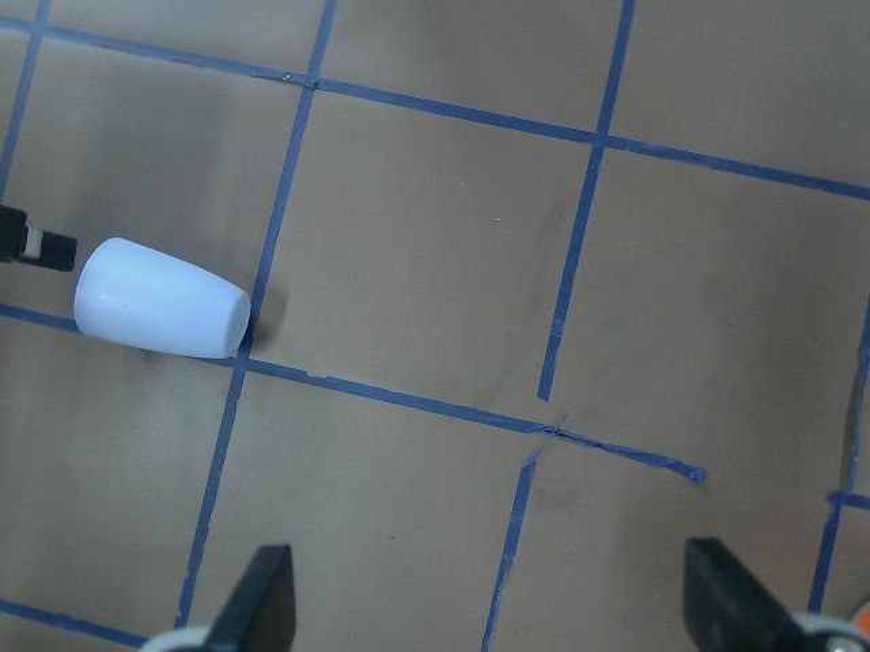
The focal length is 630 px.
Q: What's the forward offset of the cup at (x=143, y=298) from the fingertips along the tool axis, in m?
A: 0.294 m.
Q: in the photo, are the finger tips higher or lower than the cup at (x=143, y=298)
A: Lower.
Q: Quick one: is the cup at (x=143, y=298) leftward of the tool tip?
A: Yes.
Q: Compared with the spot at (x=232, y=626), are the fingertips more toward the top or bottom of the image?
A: Top.
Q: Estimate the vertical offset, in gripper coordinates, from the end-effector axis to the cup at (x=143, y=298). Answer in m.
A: Up: 0.049 m.
